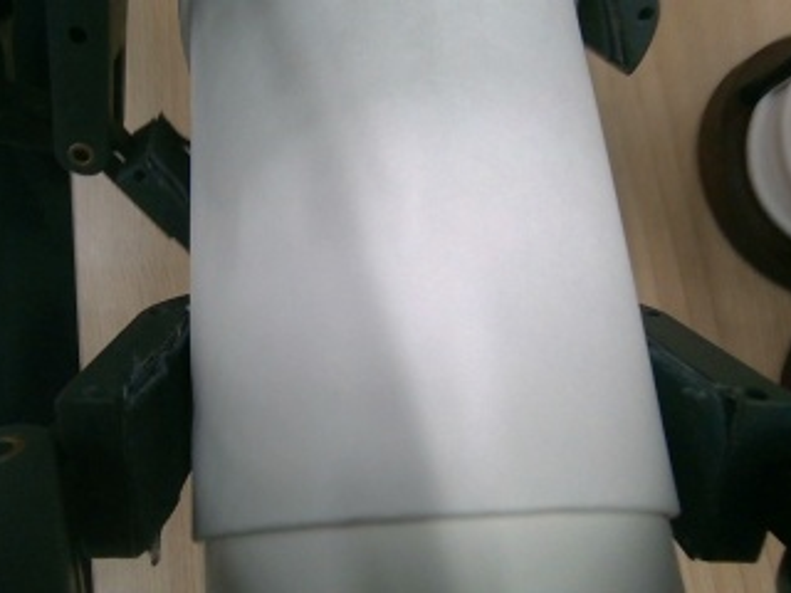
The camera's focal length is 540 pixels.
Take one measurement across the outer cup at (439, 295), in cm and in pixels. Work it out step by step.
Actual span ≈ 6.0 cm
Edges: (194, 302), (634, 291)
Apparent span = sqrt((634 - 194)^2 + (302 - 291)^2) = 440 px
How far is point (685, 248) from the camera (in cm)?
20.5
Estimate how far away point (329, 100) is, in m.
0.067
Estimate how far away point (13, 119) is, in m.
0.107
